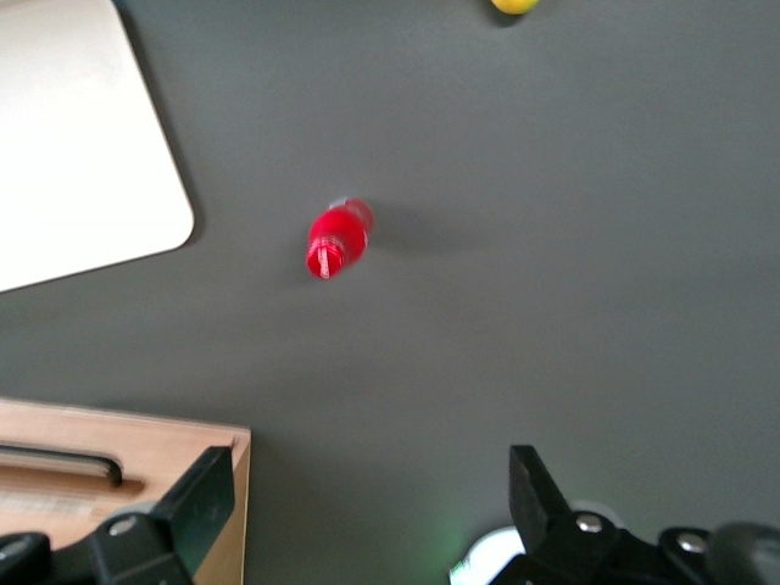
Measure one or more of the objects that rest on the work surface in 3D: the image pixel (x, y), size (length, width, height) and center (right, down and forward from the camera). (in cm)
1. red bottle: [338, 239], [4.2, 3.8, 18.6], [-4.0, -5.9, 41.8] cm

